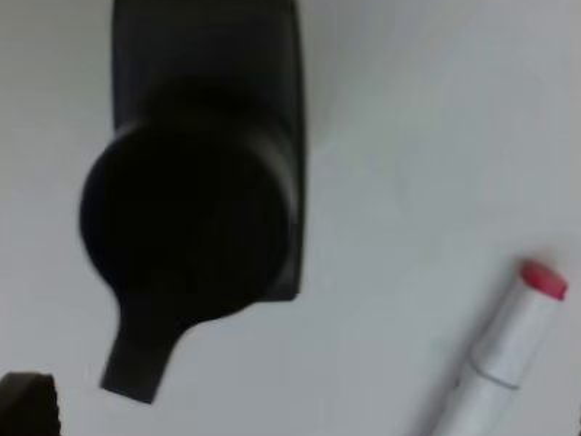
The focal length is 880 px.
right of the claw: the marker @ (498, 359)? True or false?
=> True
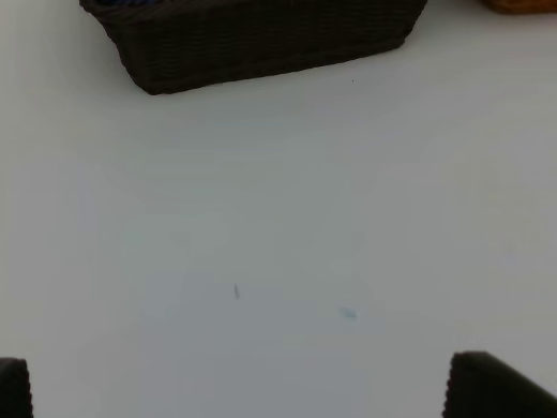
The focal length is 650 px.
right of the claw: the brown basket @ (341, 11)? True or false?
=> True
